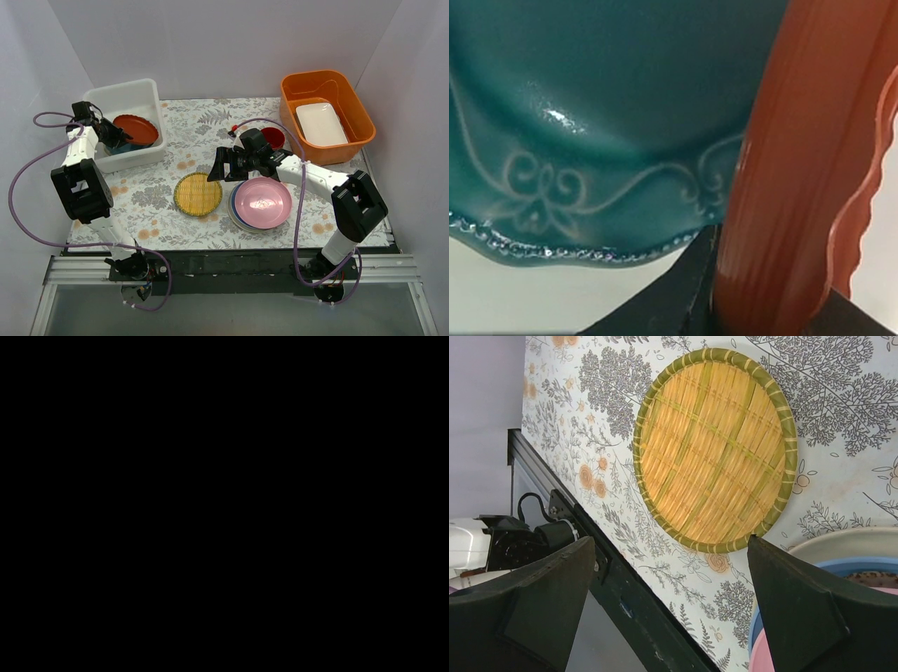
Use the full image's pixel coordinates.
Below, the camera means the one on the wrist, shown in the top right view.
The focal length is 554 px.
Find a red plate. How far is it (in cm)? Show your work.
Location: (835, 99)
Opposite edges: (763, 80), (892, 120)
Apparent size = sqrt((892 - 763)**2 + (120 - 80)**2) = 135 px
True size ~ 1.8 cm
Distance from the camera = focal length * true size / apparent size = 554 * 1.8 / 135 = 7.4 cm
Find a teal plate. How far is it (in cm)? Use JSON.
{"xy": [580, 14], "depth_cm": 15.8}
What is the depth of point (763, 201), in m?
0.075
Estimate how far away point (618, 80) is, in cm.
17.5
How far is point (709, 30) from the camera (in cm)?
18.6
